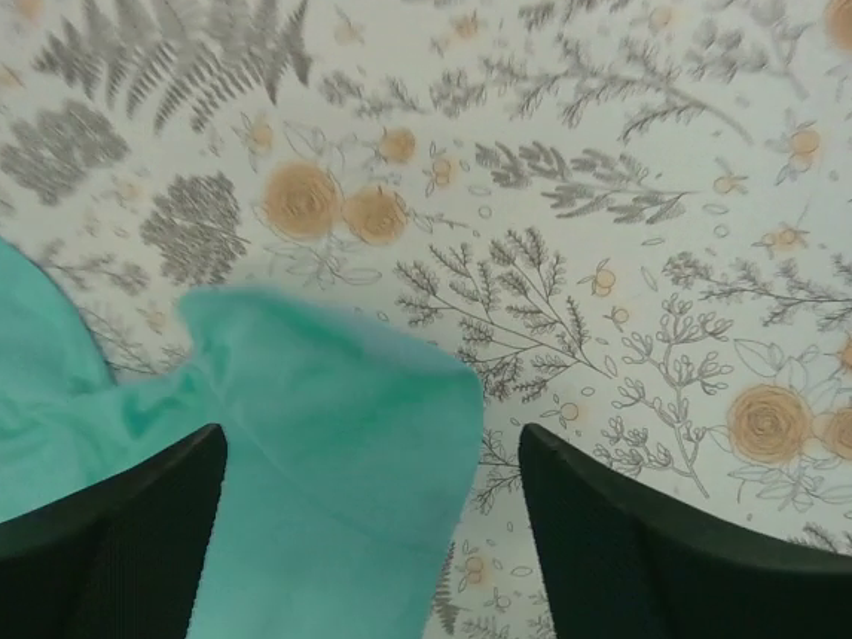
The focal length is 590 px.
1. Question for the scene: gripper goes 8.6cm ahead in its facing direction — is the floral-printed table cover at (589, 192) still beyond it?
yes
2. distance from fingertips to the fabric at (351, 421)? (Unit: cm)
about 15.8cm
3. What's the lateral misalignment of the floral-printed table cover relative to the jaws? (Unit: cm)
right: 10.8cm
